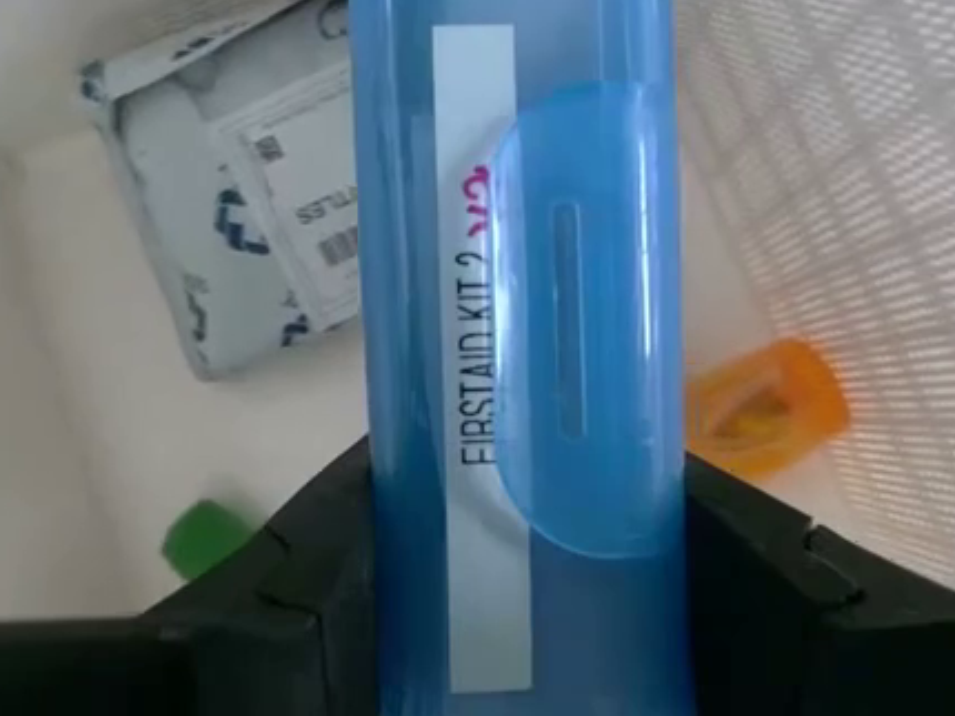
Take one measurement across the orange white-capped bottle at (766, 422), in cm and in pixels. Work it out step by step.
Actual span ≈ 3.9 cm
Endpoints: (735, 360), (787, 464)
Apparent span = √((787 - 735)² + (464 - 360)²) = 116 px
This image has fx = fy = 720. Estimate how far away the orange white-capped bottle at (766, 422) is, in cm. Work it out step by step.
Depth = focal length · actual span / apparent span = 720 · 3.9 / 116 = 24.2 cm
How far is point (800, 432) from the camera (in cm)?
24.3
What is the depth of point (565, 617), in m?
0.079
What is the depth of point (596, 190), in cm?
7.9
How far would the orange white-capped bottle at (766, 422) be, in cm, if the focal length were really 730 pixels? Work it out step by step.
Depth = focal length · actual span / apparent span = 730 · 3.9 / 116 = 24.5 cm
